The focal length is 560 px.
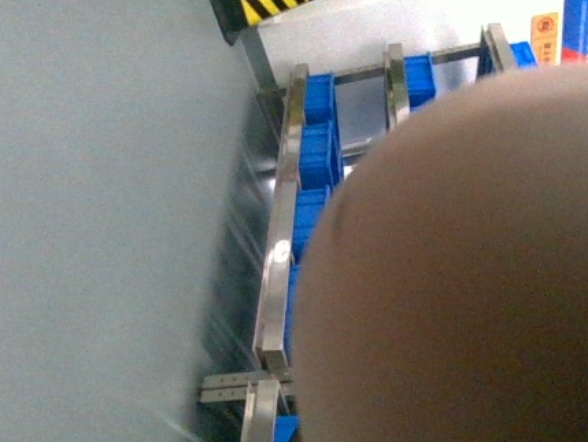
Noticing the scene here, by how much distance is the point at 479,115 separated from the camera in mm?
74

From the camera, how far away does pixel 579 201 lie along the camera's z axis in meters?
0.064

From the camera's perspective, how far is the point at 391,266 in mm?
72

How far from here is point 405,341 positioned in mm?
69

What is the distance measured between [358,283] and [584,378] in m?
0.030

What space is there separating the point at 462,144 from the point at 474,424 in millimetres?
36

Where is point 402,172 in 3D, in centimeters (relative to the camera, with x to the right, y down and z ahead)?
(1.5, -0.6, 7.4)

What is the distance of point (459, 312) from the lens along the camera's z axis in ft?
0.218

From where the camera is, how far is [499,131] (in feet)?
0.232

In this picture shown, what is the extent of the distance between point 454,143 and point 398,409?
0.036 meters

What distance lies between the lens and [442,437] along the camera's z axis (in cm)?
6.8

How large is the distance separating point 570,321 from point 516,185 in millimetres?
18

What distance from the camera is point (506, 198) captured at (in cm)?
6.7

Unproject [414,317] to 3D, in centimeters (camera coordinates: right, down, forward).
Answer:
(1.5, 1.2, 6.9)

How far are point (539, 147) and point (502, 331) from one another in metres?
0.024

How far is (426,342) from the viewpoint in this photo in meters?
0.068

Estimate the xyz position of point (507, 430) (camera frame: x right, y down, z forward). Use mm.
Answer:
(26, 26, 64)
